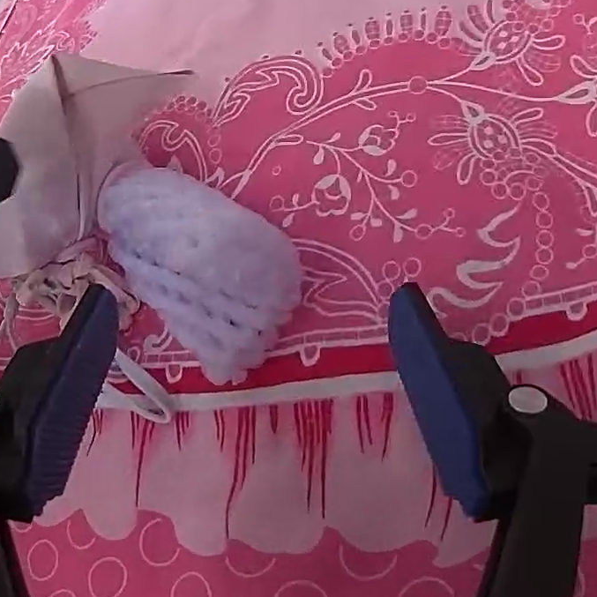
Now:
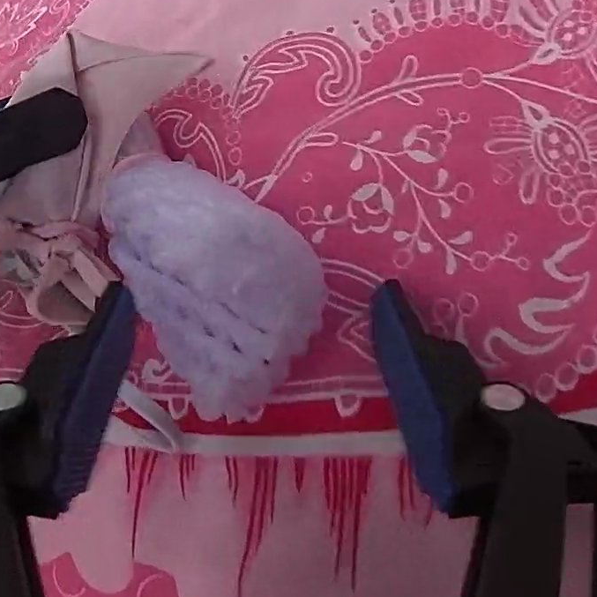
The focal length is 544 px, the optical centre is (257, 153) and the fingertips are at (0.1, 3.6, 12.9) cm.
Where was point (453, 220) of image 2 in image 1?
[401, 201]
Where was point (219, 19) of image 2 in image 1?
[205, 49]
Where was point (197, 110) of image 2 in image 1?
[183, 121]
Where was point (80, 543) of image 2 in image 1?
[90, 499]
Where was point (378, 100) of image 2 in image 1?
[338, 107]
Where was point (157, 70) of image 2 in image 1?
[144, 89]
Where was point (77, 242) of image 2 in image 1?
[82, 244]
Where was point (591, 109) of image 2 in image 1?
[522, 105]
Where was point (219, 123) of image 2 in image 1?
[202, 130]
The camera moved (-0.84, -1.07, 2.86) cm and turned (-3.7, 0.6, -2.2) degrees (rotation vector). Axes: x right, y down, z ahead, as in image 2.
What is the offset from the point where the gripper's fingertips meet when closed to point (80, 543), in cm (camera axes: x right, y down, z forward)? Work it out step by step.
Same point in image 1: (90, 499)
Lens distortion: too large to triangulate
Estimated depth ≈ 11.1 cm
Right of the camera ≈ -4.7 cm
Down from the camera ≈ 10.4 cm
From the fingertips = (right, down, depth) - fingertips = (-4.7, 10.4, 11.1) - (0.1, 3.6, 12.9) = (-4.8, 6.8, -1.8) cm
If I closed now, would that point be between the fingertips? no
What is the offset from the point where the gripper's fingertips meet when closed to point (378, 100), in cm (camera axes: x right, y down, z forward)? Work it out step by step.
Same point in image 1: (338, 107)
Lens distortion: small
Corrected for the turn = (338, 107) rotated by (3.7, -0.6, 2.2) degrees = (335, 75)
Shift in x = 335 - 378 = -43 px
Pixels from centre = 335 - 257 = 78 px
Depth = (focal length × move right - pixels from centre × move ahead) / shift = (544 × (-0.84) - 78 × 2.86) / (-43) = (-456.96 - 223.08) / (-43) = -680.04 / (-43) = 15.8 cm
Right of the camera = (x - centre x) × depth / focal length = (378 - 257) × 15.8 / 544 = 3.5 cm
Down from the camera = (y - centre y) × depth / focal length = (100 - 153) × 15.8 / 544 = -1.5 cm
From the fingertips = (right, down, depth) - fingertips = (3.5, -1.5, 15.8) - (0.1, 3.6, 12.9) = (3.4, -5.1, 2.9) cm
If I closed now, would that point be between the fingertips? no
